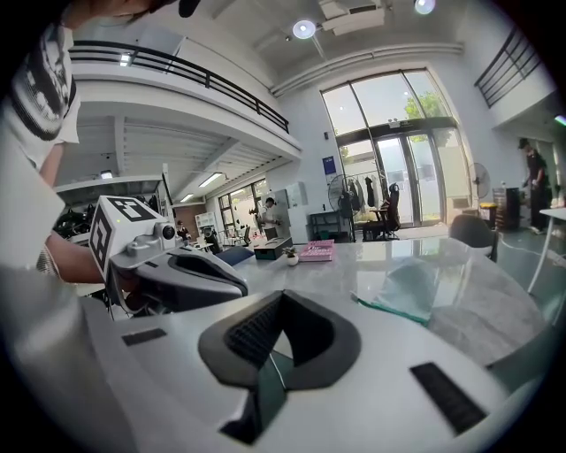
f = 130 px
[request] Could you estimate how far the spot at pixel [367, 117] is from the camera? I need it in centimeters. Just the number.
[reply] 256
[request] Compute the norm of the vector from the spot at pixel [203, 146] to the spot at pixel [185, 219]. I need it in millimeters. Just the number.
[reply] 3362
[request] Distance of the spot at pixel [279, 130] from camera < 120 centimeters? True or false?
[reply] false
